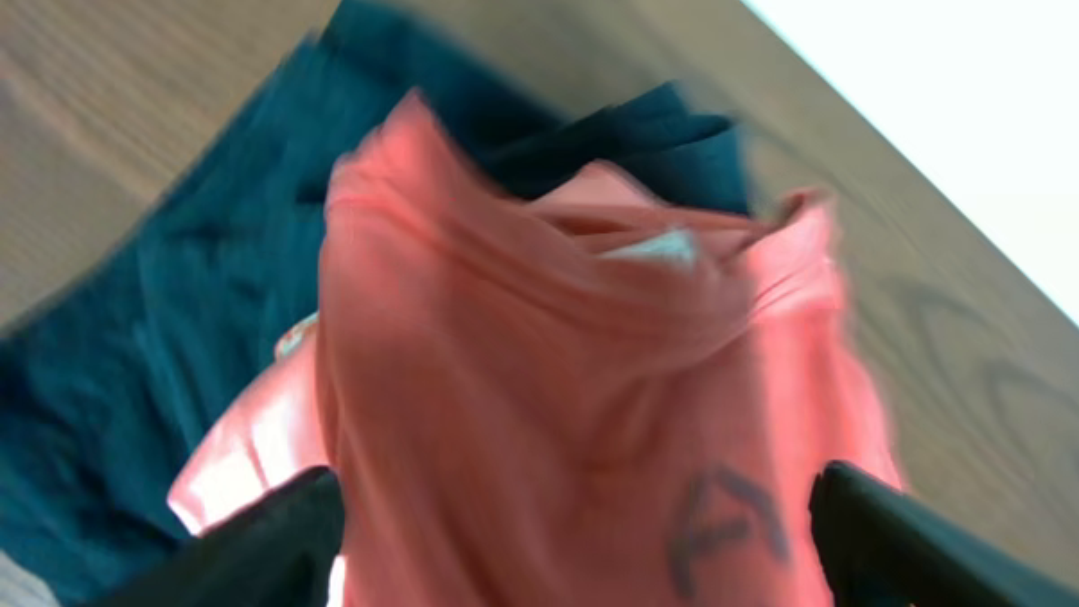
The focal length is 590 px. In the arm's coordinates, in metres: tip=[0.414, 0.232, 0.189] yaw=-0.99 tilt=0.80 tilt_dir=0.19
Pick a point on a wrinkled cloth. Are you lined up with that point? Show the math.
Wrinkled cloth: at (130, 365)
Spot straight below the gripper: (431, 463)
Gap right in the picture ≈ -0.128 m
Gap up in the picture ≈ 0.040 m
Picture right, in the arm's axes = (cos(yaw), sin(yaw)) = (cos(-0.99), sin(-0.99)) = (0.549, -0.836)
Picture up, in the arm's axes = (-sin(yaw), cos(yaw)) = (0.836, 0.549)
Move = gap right * picture right + gap up * picture up = -0.128 * (0.549, -0.836) + 0.040 * (0.836, 0.549) = (-0.037, 0.129) m
Target = tip + move = (0.414, 0.232) + (-0.037, 0.129) = (0.377, 0.361) m
Distance to move = sqrt((-0.037)^2 + 0.129^2) = 0.134 m
Lined up (within 0.02 m)? 0.134 >= 0.02, so no
